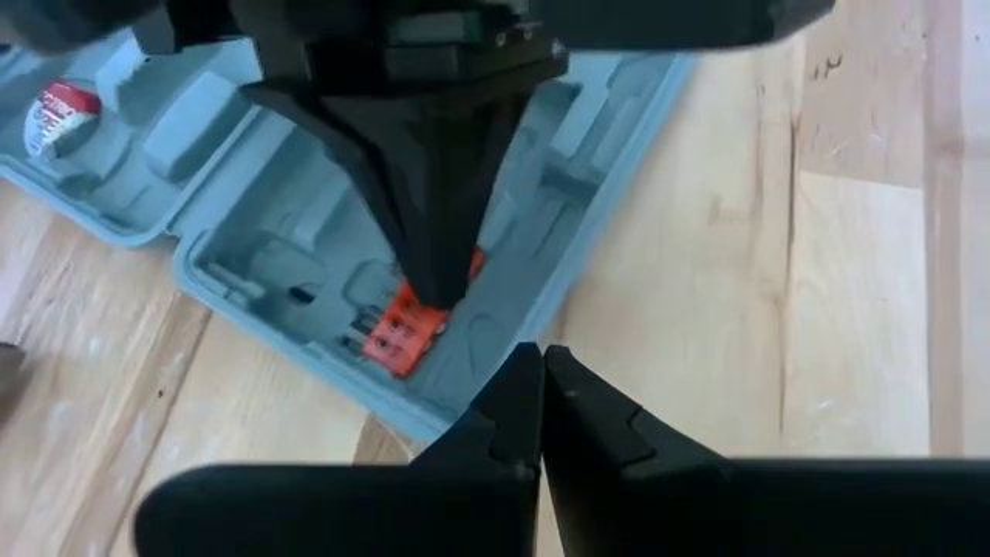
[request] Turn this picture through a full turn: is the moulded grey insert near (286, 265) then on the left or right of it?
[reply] left
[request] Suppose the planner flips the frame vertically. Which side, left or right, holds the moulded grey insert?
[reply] left
